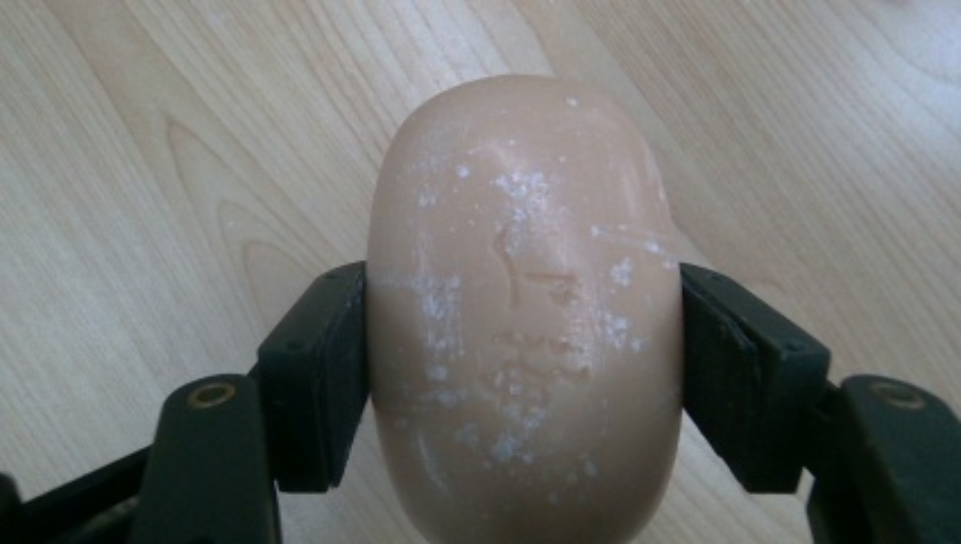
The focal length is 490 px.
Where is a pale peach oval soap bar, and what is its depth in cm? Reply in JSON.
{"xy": [524, 279], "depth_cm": 6.9}
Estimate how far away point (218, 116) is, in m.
0.16
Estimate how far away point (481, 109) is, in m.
0.07
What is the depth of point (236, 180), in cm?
15.4
